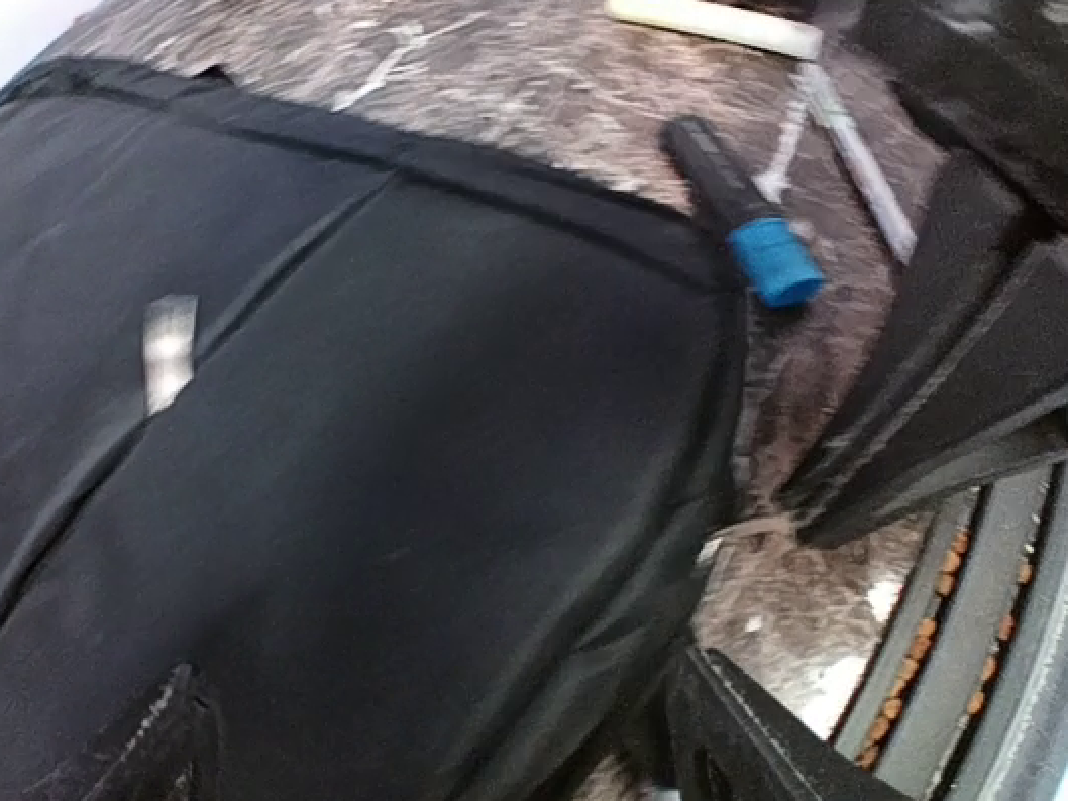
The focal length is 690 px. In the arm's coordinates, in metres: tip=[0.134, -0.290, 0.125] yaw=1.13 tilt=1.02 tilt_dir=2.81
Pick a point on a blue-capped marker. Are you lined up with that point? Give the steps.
Blue-capped marker: pixel (743, 216)
Where the gripper would land if lowered vertically: (467, 702)
Offset right in the picture ≈ 0.103 m
Offset up in the picture ≈ 0.168 m
Picture right, in the arm's axes = (cos(yaw), sin(yaw)) = (cos(1.13), sin(1.13)) = (0.427, 0.904)
Picture up, in the arm's axes = (-sin(yaw), cos(yaw)) = (-0.904, 0.427)
Move = offset right × picture right + offset up × picture up = 0.103 × (0.427, 0.904) + 0.168 × (-0.904, 0.427) = (-0.108, 0.165) m
Target = tip + move = (0.134, -0.290) + (-0.108, 0.165) = (0.026, -0.125) m
Distance to move = √((-0.108)² + 0.165²) = 0.197 m
Lined up (within 0.02 m)? 0.197 ≥ 0.02, so no
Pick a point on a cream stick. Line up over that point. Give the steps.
Cream stick: pixel (713, 21)
Where the gripper would land if lowered vertically: (467, 702)
Offset right in the picture ≈ 0.134 m
Offset up in the picture ≈ 0.311 m
Picture right, in the arm's axes = (cos(yaw), sin(yaw)) = (cos(1.13), sin(1.13)) = (0.427, 0.904)
Picture up, in the arm's axes = (-sin(yaw), cos(yaw)) = (-0.904, 0.427)
Move = offset right × picture right + offset up × picture up = 0.134 × (0.427, 0.904) + 0.311 × (-0.904, 0.427) = (-0.224, 0.254) m
Target = tip + move = (0.134, -0.290) + (-0.224, 0.254) = (-0.090, -0.036) m
Distance to move = √((-0.224)² + 0.254²) = 0.339 m
Lined up before the move (within 0.02 m)? 0.339 ≥ 0.02, so no
